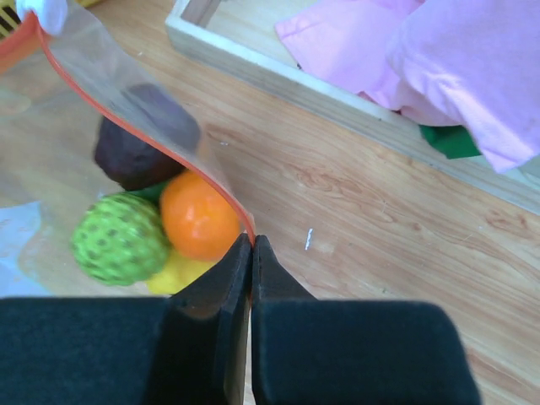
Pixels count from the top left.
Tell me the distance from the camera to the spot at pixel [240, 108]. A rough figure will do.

around 0.42 m

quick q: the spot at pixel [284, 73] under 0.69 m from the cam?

yes

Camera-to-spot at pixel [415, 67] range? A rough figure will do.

around 0.21 m

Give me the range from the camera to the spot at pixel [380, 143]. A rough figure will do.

around 0.42 m

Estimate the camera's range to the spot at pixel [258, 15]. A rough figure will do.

around 0.44 m

